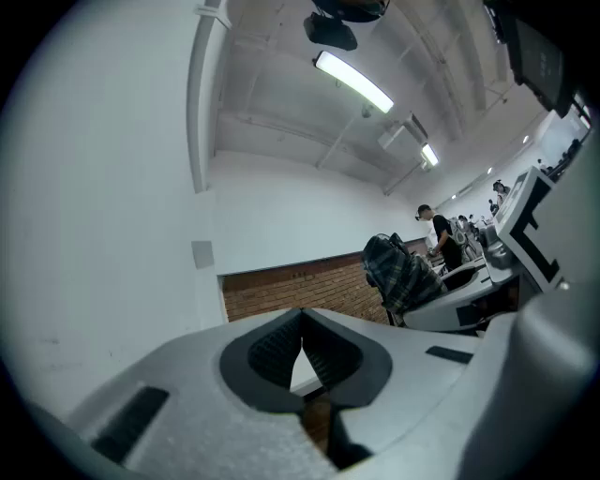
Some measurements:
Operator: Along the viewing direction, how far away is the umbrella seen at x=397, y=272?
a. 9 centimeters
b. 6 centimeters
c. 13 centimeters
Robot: c
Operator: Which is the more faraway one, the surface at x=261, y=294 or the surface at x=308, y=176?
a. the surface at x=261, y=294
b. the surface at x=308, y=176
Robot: b
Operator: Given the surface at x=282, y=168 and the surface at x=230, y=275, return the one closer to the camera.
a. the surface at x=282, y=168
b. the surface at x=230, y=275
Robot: b
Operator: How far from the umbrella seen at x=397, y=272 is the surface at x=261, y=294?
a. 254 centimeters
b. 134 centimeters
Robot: b
